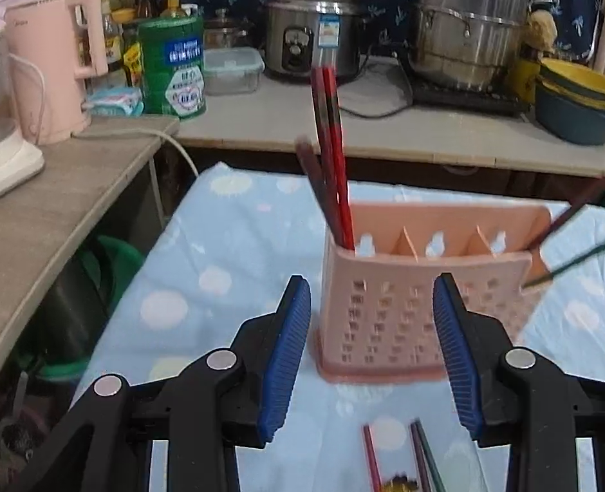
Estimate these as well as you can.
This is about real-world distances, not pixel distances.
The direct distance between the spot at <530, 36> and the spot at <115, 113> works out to 976 millimetres.
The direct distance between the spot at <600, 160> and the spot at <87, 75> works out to 994 millimetres.
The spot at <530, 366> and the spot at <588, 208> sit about 637 millimetres from each other.
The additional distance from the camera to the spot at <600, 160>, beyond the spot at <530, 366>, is 566 millimetres.
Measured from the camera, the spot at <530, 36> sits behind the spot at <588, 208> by 236 millimetres.
